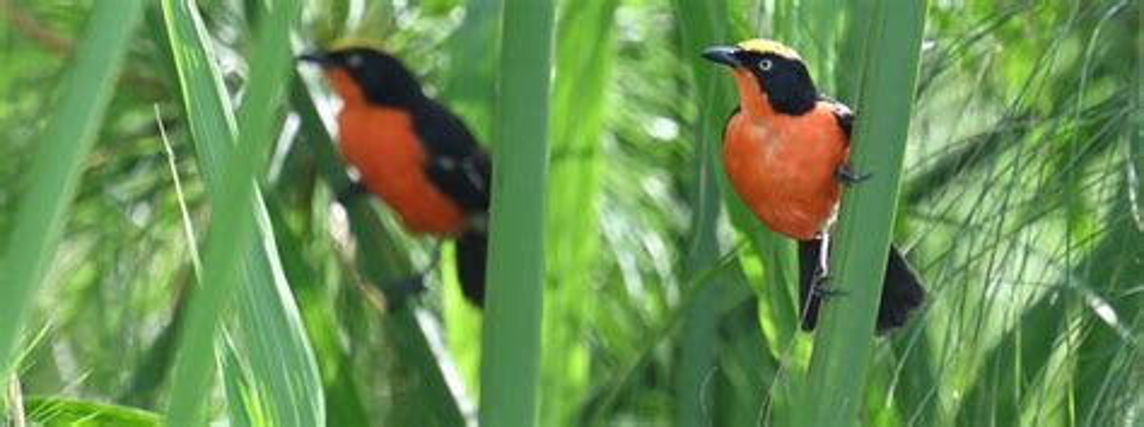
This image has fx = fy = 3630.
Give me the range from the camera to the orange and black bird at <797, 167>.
78.3in.
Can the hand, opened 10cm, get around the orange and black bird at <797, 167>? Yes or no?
Yes.
